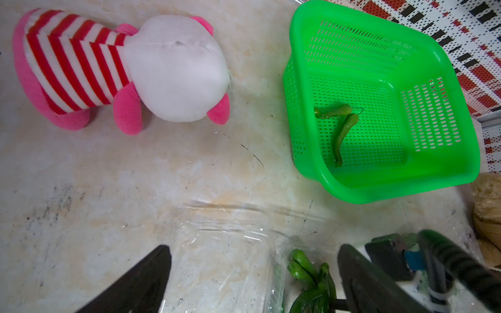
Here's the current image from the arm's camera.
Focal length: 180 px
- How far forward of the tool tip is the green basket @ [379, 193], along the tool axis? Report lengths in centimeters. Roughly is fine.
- 11 centimetres
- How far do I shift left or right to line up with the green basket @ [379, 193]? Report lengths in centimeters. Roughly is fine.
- Right 15 centimetres
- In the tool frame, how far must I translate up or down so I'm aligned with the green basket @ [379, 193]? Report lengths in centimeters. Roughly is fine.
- Down 5 centimetres
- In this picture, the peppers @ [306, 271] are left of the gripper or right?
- Right
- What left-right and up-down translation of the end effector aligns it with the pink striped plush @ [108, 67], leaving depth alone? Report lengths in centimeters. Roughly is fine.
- Left 14 centimetres, up 8 centimetres
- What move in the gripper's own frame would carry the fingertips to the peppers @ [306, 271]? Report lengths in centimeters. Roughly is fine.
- Right 7 centimetres, down 16 centimetres, forward 9 centimetres
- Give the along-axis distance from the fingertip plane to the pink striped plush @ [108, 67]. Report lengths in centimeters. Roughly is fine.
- 12 centimetres
